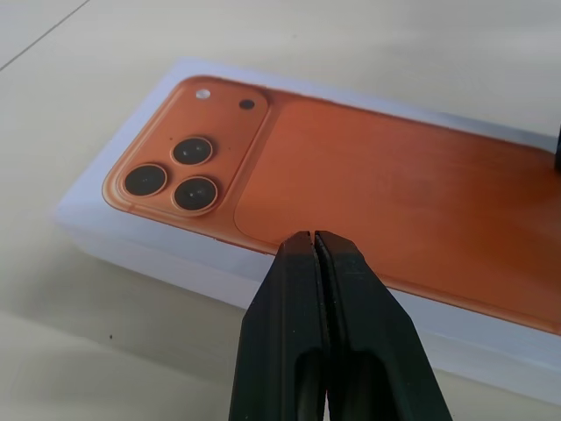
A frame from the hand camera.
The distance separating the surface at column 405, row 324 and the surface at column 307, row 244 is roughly 1.2 inches.
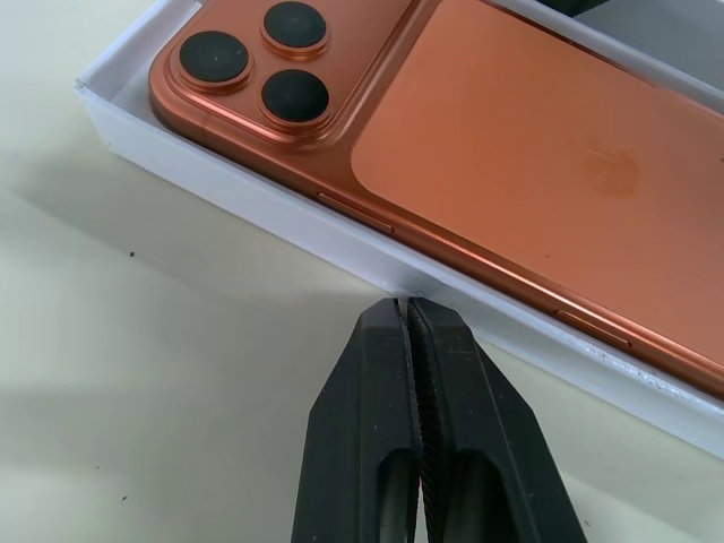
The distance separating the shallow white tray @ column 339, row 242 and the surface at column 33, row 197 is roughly 2.8 inches.
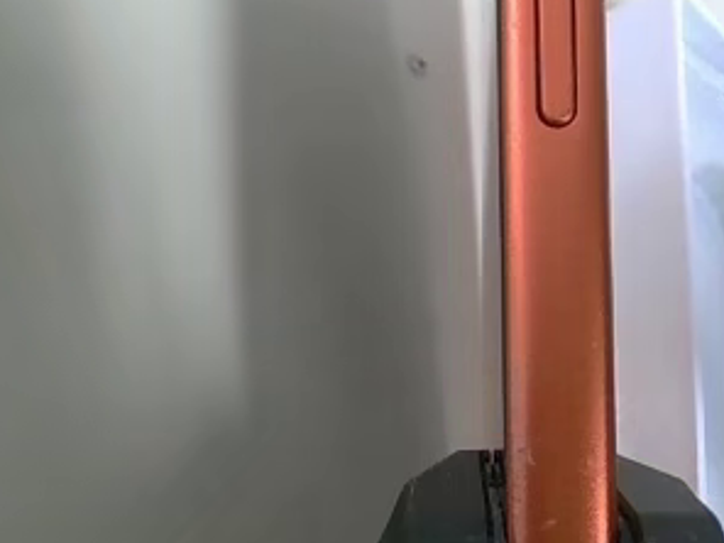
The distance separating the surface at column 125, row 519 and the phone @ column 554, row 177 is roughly 2.1 inches.
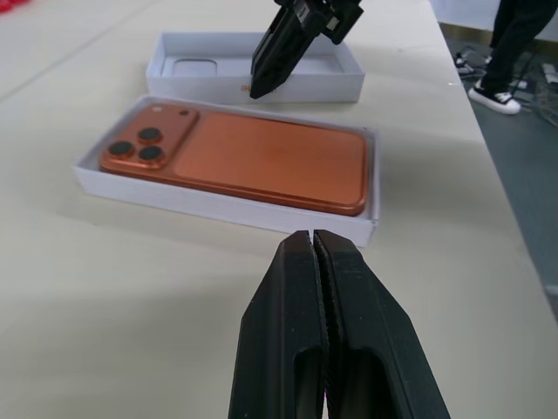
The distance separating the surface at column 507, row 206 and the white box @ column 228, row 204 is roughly 7.2 inches.
